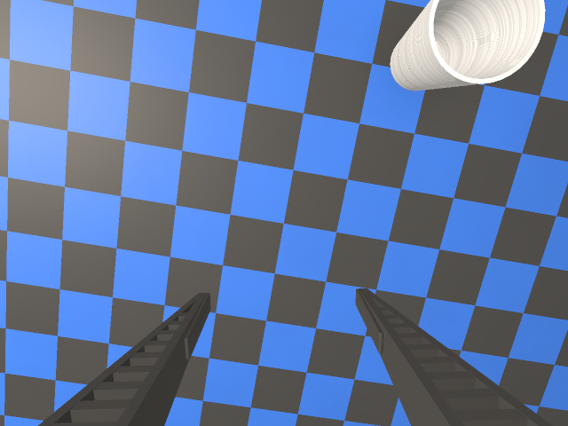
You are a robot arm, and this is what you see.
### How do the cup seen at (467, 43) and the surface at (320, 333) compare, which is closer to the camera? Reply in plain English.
The cup seen at (467, 43) is closest.

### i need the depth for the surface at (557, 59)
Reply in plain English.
12.9 inches.

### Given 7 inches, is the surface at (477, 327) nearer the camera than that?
no

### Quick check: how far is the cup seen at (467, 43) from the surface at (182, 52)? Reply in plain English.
Roughly 9.9 inches.

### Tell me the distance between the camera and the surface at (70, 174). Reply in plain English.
Around 13.6 inches.

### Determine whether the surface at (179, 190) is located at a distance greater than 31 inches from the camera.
no

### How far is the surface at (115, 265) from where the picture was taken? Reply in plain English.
I'd estimate 14.3 inches.

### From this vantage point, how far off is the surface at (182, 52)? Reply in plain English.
About 12.7 inches from the camera.

